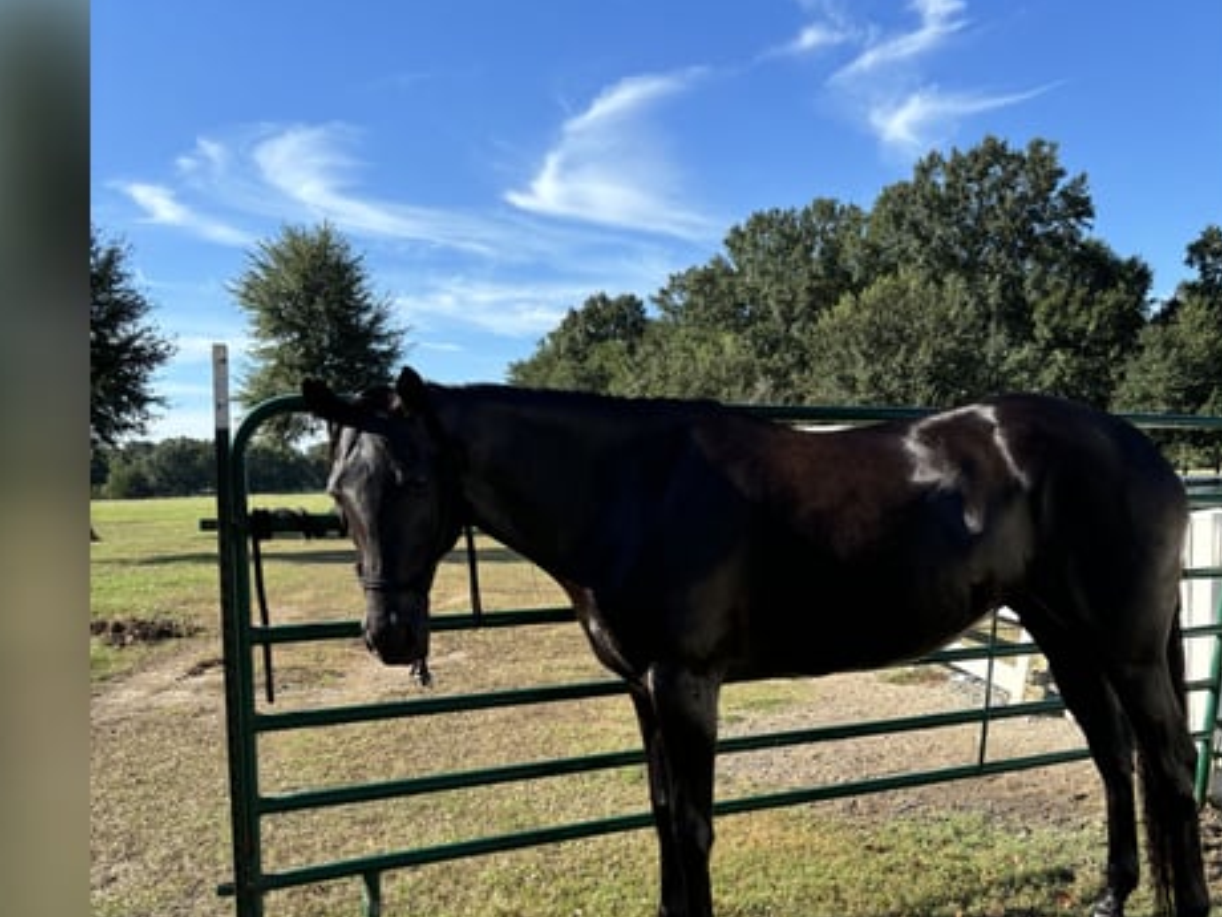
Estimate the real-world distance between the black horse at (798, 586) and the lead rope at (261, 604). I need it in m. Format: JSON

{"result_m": 1.41}

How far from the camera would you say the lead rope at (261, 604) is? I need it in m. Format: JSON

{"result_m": 2.98}

